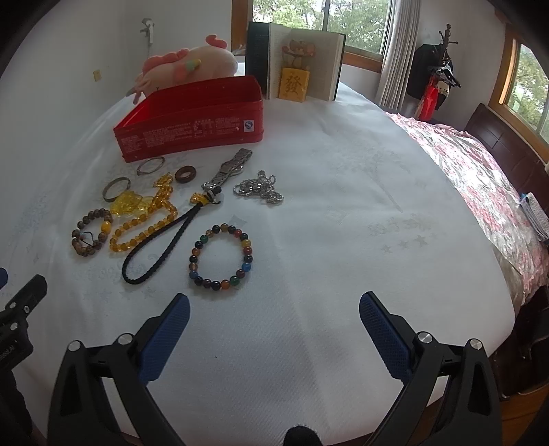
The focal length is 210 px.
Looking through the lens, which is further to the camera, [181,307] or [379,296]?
[379,296]

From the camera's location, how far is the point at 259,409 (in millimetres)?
108

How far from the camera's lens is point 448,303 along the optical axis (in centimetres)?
15.4

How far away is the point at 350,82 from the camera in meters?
1.577

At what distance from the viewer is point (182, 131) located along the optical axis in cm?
26.6

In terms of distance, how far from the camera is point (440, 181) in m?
0.285

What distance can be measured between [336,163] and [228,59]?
452 millimetres

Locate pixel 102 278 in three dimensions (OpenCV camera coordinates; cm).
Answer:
(-17.8, 4.6, 16.0)

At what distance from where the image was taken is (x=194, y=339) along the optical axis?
0.137 m

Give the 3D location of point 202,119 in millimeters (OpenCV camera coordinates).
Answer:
(-103, -163, 259)

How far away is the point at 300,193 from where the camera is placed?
236mm

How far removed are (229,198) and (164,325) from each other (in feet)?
0.566

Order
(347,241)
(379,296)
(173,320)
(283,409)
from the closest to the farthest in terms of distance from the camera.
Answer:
(173,320), (283,409), (379,296), (347,241)

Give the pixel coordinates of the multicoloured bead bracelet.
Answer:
(221, 256)

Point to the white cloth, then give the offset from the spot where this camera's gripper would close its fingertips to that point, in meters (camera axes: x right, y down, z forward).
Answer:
[343,223], offset (0.071, -0.047, 0.081)

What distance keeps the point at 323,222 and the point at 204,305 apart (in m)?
0.137

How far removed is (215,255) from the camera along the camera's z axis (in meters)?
0.184

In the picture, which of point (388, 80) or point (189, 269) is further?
point (388, 80)

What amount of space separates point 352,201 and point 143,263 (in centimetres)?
23.6
